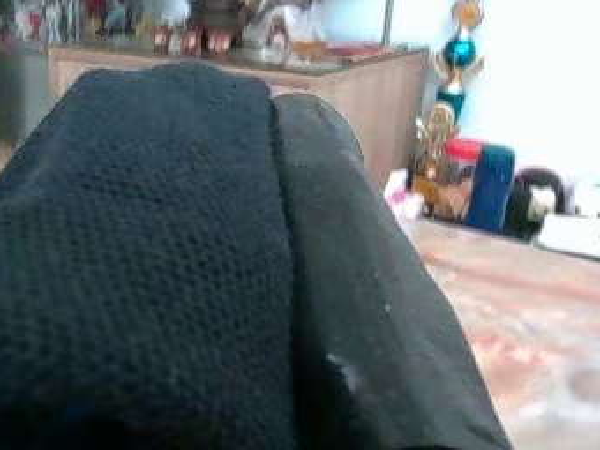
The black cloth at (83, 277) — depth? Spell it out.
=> Seven centimetres
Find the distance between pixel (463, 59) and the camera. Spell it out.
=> One hundred forty-eight centimetres
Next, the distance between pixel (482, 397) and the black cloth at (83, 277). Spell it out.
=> Five centimetres
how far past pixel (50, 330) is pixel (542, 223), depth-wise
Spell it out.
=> One hundred twenty-seven centimetres
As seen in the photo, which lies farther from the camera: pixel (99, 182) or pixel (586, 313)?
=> Pixel (586, 313)
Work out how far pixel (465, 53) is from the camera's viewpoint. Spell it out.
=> One hundred forty-seven centimetres
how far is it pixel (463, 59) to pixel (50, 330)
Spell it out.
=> One hundred forty-nine centimetres
